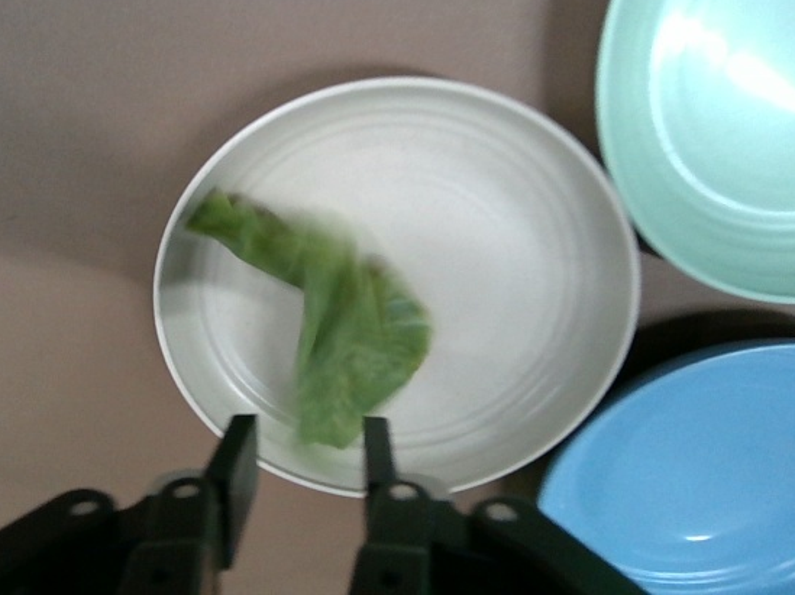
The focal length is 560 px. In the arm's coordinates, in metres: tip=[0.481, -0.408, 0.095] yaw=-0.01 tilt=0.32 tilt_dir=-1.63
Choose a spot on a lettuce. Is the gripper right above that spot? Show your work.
Lettuce: at (336, 335)
Going straight down, the gripper lands at: (320, 336)
Error right in the image ≈ 0.007 m
Error up in the image ≈ 0.001 m
Image right, in the arm's axes = (cos(yaw), sin(yaw)) = (cos(-0.01), sin(-0.01)) = (1.000, -0.010)
Image up, in the arm's axes = (-sin(yaw), cos(yaw)) = (0.010, 1.000)
Move = error right × image right + error up × image up = 0.007 × (1.000, -0.010) + 0.001 × (0.010, 1.000) = (0.007, 0.001) m
New position = tip + move = (0.481, -0.408) + (0.007, 0.001) = (0.488, -0.407) m
Length of the move = √(0.007² + 0.001²) = 0.007 m
Lined up (within 0.02 m)? 0.007 < 0.02, so yes
